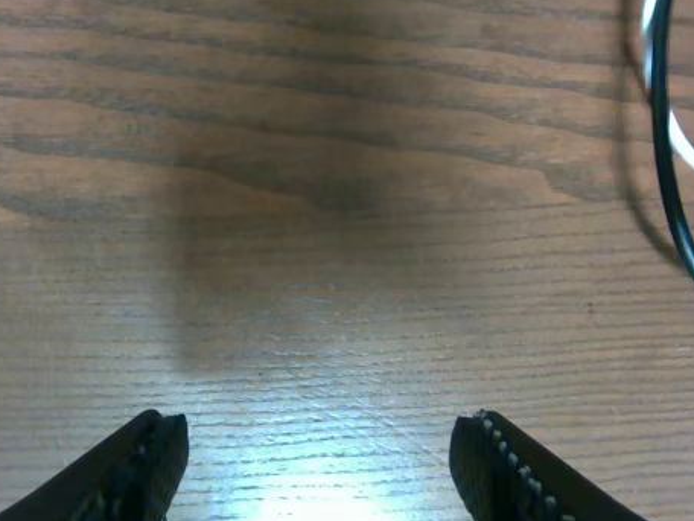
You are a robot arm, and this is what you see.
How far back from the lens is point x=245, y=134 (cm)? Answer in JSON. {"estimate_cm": 15.6}
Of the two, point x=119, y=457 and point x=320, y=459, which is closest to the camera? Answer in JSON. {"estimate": "point x=119, y=457"}
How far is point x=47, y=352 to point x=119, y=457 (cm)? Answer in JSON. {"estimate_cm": 9.4}
